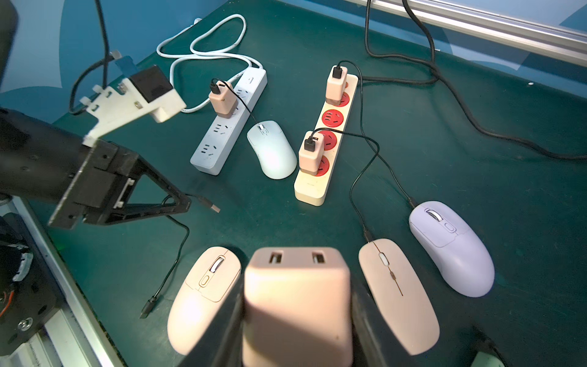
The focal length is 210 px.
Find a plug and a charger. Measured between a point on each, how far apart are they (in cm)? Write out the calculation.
Plug: pixel (337, 78), depth ≈ 34.7 cm
Charger: pixel (296, 325), depth ≈ 7.5 cm
Difference across the image ≈ 21.5 cm
Depth difference = 34.7 - 7.5 = 27.2 cm
Distance = √(difference across the image² + depth difference²) = √(21.5² + 27.2²) = 34.7 cm
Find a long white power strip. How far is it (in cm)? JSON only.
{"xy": [211, 154], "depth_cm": 34.6}
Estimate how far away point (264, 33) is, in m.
0.563
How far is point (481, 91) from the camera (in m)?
0.406
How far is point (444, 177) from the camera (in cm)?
32.6
